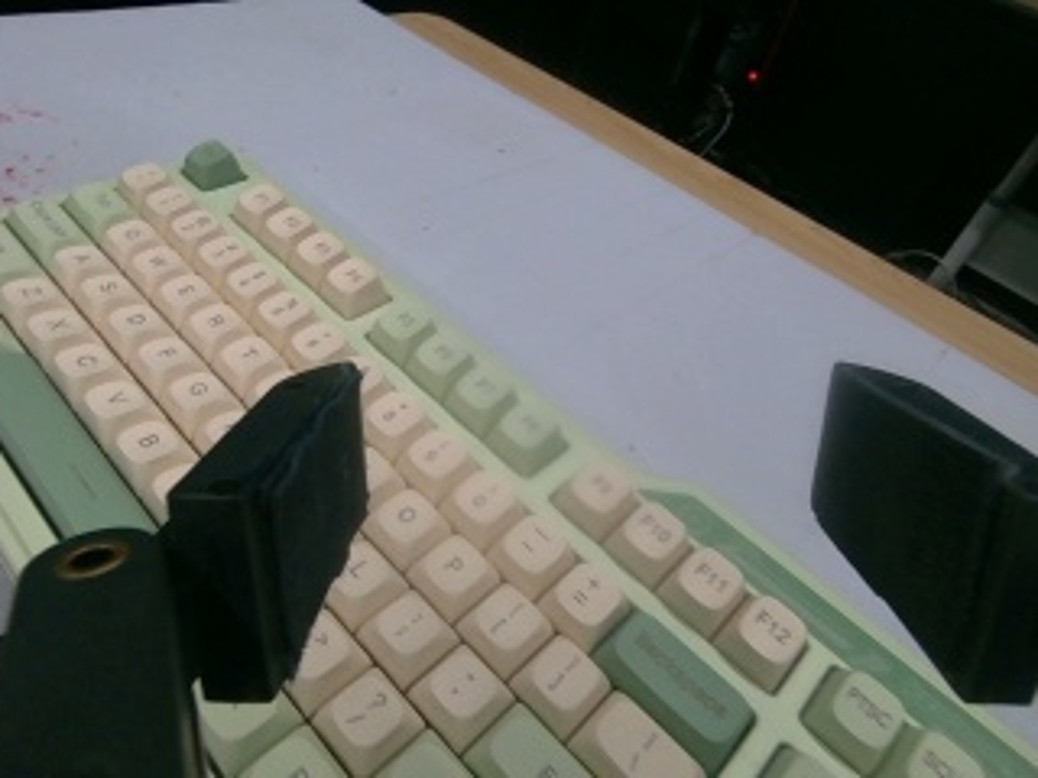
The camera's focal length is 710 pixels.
The width of the green key at (656, 672) is 0.017m.
The 3D distance between the green key at (656, 672) and the keyboard at (572, 630) comes to 0.022m.
Measured from the camera, the green key at (656, 672) is 0.164m away.
